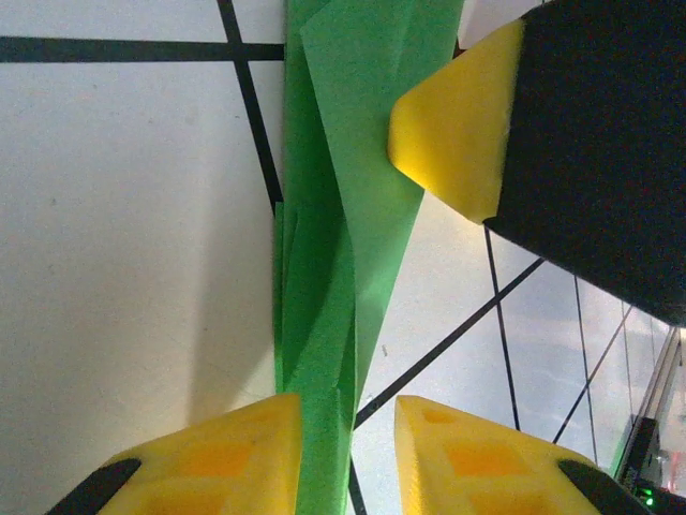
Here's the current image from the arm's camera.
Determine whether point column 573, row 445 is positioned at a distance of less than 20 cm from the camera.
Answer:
no
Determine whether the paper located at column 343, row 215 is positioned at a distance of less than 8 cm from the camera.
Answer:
no
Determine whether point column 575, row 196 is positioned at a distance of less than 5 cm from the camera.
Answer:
no
